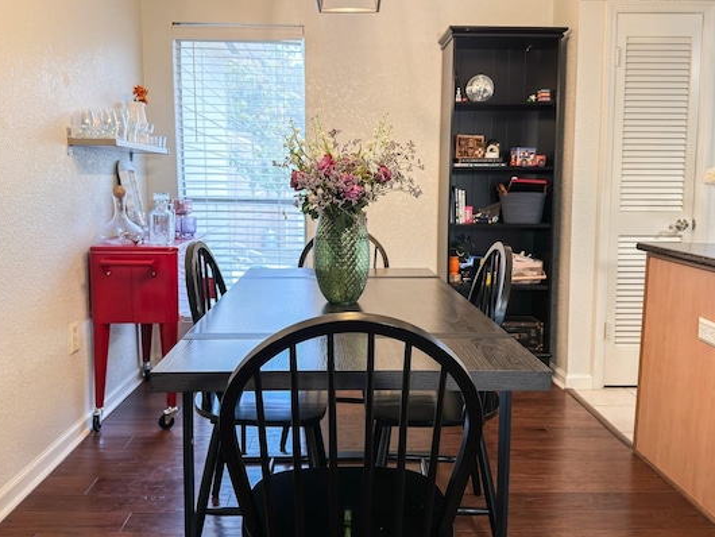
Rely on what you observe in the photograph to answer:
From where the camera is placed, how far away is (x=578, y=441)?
99.0 inches

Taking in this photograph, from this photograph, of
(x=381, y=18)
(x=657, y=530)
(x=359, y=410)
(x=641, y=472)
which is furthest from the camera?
(x=381, y=18)

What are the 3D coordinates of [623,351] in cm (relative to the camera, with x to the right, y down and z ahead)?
(154, 48, 322)

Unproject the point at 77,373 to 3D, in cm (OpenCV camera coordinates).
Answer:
(-127, 47, 248)

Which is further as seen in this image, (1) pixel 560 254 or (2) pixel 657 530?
(1) pixel 560 254

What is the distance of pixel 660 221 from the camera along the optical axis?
3130mm

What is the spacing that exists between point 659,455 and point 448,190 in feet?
5.47

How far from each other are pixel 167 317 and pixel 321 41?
6.41 feet

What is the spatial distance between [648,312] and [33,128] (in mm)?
2610

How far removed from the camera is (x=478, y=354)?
4.33ft

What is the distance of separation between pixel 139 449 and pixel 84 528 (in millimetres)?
543

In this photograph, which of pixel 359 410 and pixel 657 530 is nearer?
pixel 657 530

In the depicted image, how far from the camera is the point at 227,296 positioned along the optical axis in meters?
1.94

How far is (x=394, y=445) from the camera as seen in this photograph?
2.55 meters

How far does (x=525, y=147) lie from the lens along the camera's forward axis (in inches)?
134

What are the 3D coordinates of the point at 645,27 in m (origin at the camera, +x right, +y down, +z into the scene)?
(1.57, -1.32, 2.98)

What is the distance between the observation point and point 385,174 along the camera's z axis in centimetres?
167

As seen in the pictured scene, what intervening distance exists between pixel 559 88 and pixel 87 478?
9.99 feet

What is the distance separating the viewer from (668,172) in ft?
10.1

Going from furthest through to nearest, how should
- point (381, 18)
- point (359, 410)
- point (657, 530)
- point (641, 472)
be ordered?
1. point (381, 18)
2. point (359, 410)
3. point (641, 472)
4. point (657, 530)

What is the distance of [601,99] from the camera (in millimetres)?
3036

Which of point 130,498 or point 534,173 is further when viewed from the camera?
point 534,173

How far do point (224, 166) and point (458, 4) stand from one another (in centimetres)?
179
